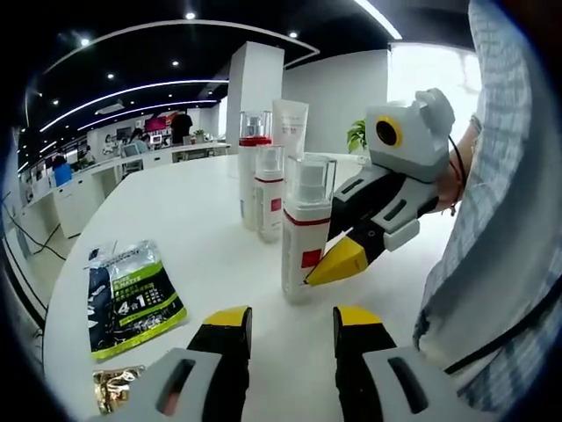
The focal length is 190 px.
the round white table at <202, 220> or the red collar at <255, 141> in front ... The red collar
the smaller pump bottle at <269, 194> → the round white table at <202, 220> length ... 14.0 centimetres
range the red collar at <255, 141> to the white tube at <291, 127> ... 6.4 centimetres
Distance (the point at <421, 126>, the point at <263, 347>) ... 20.4 centimetres
the white tube at <291, 127> camera depth ... 24.3 centimetres
